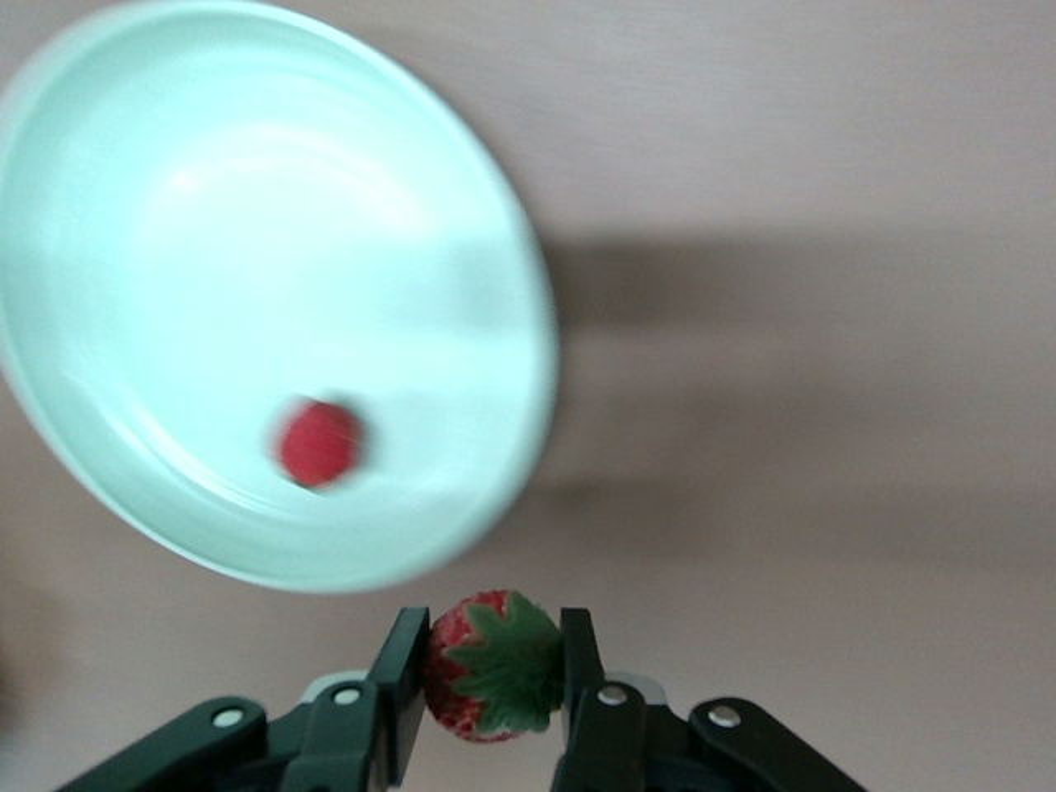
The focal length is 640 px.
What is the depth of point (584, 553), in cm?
24.7
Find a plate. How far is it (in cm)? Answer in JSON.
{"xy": [197, 215], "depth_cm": 21.7}
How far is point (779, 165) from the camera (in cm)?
19.2
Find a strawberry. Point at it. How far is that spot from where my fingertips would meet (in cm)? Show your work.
Where the fingertips would meet: at (493, 645), depth ≈ 16.4 cm
Strawberry: at (489, 664), depth ≈ 13.8 cm
Ahead = object depth - fingertip depth = 13.8 - 16.4 = -2.6 cm
Right of the fingertips ≈ 0.1 cm
Down from the fingertips ≈ -0.6 cm
Total distance = √(ahead² + right² + down²) = √((-2.6)² + 0.1² + (-0.6)²) = 2.7 cm
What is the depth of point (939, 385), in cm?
20.7
